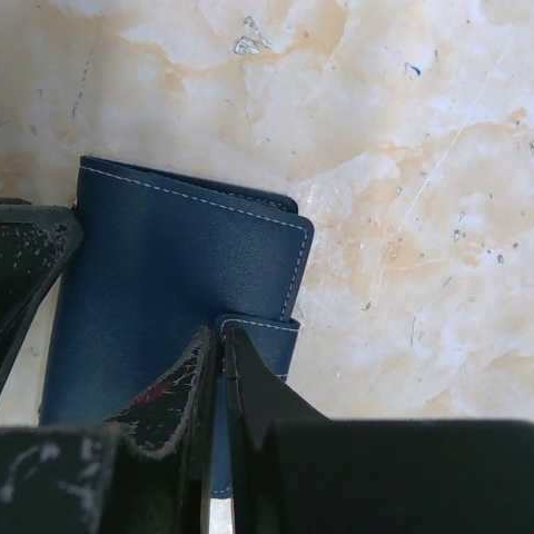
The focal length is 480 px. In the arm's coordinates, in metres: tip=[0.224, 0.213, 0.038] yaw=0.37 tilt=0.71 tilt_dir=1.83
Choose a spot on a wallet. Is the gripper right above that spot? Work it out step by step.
Wallet: at (191, 258)
Spot straight below the gripper: (217, 314)
Offset right in the picture ≈ -0.009 m
Offset up in the picture ≈ 0.023 m
Picture right, in the arm's axes = (cos(yaw), sin(yaw)) = (cos(0.37), sin(0.37)) = (0.932, 0.362)
Picture up, in the arm's axes = (-sin(yaw), cos(yaw)) = (-0.362, 0.932)
Move = offset right * picture right + offset up * picture up = -0.009 * (0.932, 0.362) + 0.023 * (-0.362, 0.932) = (-0.017, 0.018) m
New position = tip + move = (0.224, 0.213) + (-0.017, 0.018) = (0.207, 0.231) m
Length of the move = sqrt((-0.017)^2 + 0.018^2) = 0.025 m
Lined up (within 0.02 m)? 0.025 >= 0.02, so no
